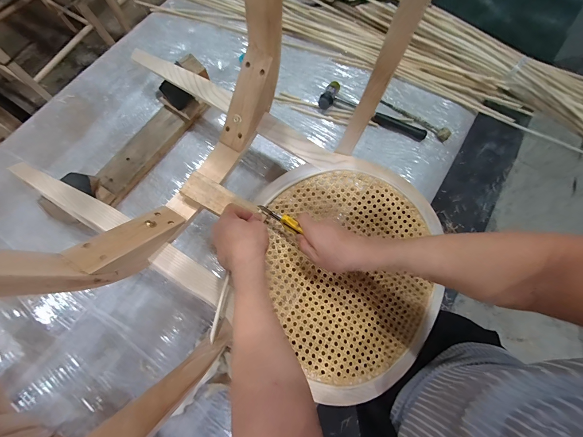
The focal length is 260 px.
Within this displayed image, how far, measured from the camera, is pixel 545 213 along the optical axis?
4.414 feet

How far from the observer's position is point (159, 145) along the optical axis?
0.660m

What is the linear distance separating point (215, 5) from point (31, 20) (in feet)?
5.559

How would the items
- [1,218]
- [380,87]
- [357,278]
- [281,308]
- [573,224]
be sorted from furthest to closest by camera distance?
[573,224] > [1,218] > [357,278] > [281,308] > [380,87]

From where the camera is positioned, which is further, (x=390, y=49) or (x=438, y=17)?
(x=438, y=17)

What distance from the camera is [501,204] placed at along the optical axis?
4.528 feet

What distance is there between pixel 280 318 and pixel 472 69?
796 mm

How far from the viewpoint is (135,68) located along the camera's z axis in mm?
763

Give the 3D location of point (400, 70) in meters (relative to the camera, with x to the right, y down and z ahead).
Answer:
(0.299, -0.408, 0.720)

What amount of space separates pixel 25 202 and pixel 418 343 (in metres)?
0.976

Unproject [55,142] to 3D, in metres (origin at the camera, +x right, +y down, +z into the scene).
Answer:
(-0.627, -0.202, 0.696)

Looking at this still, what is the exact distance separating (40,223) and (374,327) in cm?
79.6

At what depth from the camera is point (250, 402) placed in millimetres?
259

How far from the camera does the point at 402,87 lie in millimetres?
717

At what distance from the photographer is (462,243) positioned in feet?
1.122

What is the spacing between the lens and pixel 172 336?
545mm

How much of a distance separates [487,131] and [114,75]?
1739mm

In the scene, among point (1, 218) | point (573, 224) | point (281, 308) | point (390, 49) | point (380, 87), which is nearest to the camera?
point (390, 49)

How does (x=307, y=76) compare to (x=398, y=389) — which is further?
(x=307, y=76)

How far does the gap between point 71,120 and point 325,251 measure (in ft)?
2.555

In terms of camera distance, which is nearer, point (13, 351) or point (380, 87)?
point (380, 87)

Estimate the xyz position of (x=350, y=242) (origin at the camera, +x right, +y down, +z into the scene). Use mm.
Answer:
(93, 37, 413)

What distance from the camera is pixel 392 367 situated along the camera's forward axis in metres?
0.502
